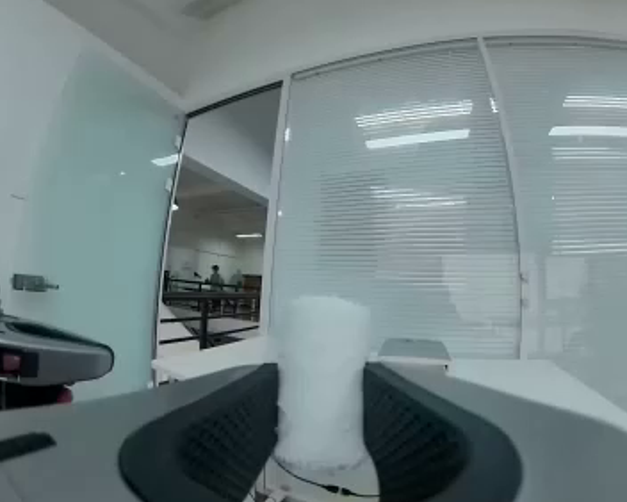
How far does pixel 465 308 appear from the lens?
35.60 inches

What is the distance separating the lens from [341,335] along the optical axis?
104 mm

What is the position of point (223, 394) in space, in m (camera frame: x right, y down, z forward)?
(-0.029, 0.047, 0.080)

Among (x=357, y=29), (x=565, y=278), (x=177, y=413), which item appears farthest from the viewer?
(x=357, y=29)

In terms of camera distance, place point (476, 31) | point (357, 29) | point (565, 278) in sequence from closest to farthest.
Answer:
point (565, 278)
point (476, 31)
point (357, 29)

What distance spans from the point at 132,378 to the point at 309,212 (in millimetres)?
1332

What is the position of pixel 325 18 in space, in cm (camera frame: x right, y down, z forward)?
(6.0, -125.0, 116.2)

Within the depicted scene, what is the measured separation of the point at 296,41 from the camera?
3.979ft

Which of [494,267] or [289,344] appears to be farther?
[494,267]

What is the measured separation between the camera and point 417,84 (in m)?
1.008

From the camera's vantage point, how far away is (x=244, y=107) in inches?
59.60

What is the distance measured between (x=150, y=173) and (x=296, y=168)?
2.878 feet

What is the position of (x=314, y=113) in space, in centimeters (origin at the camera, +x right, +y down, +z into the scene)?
(0.3, -65.6, 118.6)

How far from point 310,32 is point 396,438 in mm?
1649

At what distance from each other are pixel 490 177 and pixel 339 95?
76.0cm

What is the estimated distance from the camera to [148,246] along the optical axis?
138.2 cm

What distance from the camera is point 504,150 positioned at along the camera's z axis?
2.851 feet

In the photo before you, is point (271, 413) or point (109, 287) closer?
point (271, 413)

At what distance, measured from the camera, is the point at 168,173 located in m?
1.456

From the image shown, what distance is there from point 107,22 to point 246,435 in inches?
86.29

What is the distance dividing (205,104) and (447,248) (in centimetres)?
151.5

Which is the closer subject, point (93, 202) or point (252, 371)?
point (252, 371)

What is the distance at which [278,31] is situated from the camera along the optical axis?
1.268m
